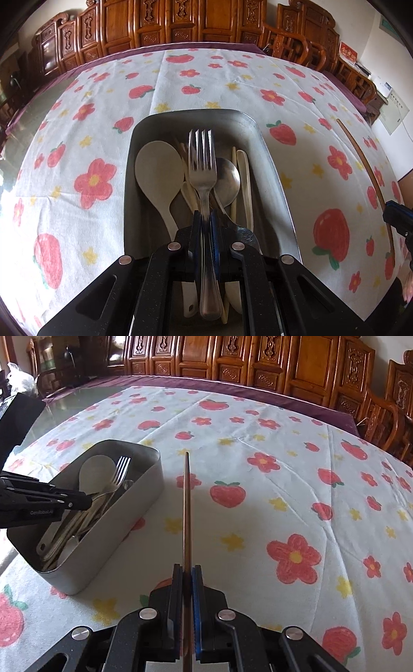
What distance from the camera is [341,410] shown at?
931mm

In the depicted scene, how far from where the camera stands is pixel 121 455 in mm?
304

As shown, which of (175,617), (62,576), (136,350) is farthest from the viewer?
(136,350)

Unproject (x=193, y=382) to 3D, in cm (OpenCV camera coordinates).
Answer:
(-5.8, -70.0, 110.3)

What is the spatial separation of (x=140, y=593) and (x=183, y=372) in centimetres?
140.3

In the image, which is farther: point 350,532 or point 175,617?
point 350,532

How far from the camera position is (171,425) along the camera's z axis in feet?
1.463

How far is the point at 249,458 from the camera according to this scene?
1.185 ft

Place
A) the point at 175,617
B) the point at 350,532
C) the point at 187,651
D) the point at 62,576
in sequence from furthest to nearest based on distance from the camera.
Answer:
1. the point at 350,532
2. the point at 62,576
3. the point at 187,651
4. the point at 175,617

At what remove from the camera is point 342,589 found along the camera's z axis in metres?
0.199

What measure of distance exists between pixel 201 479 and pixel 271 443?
0.180 meters

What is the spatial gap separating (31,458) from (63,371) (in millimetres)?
1511

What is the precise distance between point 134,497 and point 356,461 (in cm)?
45.7

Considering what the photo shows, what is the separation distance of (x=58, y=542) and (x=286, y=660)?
26.2cm

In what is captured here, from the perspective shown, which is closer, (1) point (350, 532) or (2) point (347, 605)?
(2) point (347, 605)

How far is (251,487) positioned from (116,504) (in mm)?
187

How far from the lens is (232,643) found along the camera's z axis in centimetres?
6.3

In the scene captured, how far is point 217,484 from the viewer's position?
0.310 meters

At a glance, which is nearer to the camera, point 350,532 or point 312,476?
point 350,532

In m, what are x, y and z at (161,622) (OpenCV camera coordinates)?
(-0.017, 0.046, 0.074)

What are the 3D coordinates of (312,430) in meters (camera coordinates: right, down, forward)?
(0.267, -0.187, 0.474)

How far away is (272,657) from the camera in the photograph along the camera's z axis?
62 millimetres

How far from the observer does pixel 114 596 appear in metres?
0.189
